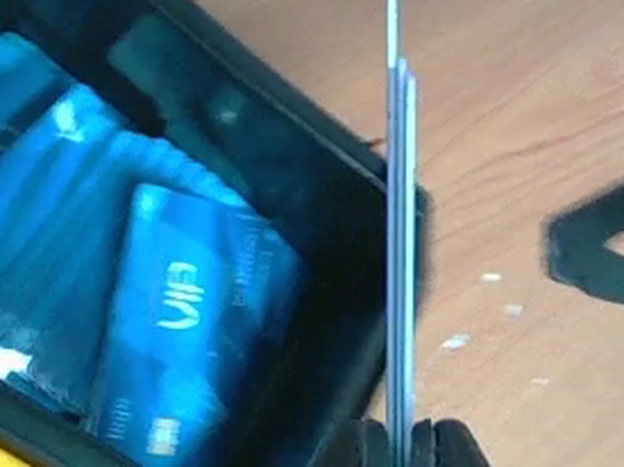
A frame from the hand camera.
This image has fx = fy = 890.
**the camera and pixel (339, 17) less than 200 millimetres apart?**
Nope.

**Say which is more distant from the camera: pixel (439, 257) or pixel (343, 341). Tell me briefly.**
Between pixel (439, 257) and pixel (343, 341), the object deeper in the scene is pixel (439, 257).

**Along the viewing direction, how far away is pixel (232, 325)? Tell me briefly.**
Measured from the camera, pixel (232, 325) is 303 millimetres away.

**Is pixel (352, 459) or is pixel (502, 377) the farther one from the camera? Tell me briefly.**
Given pixel (352, 459) and pixel (502, 377), the farther one from the lens is pixel (502, 377).

**Give the depth of pixel (323, 279) relative to the camera. Tell me briefly.**
The z-distance from the camera to pixel (323, 279) is 333 millimetres.

**Pixel (439, 257) is how far from pixel (343, 341)? Tell me briefly.**
Going straight from pixel (343, 341) to pixel (439, 257) covers 75 millimetres.

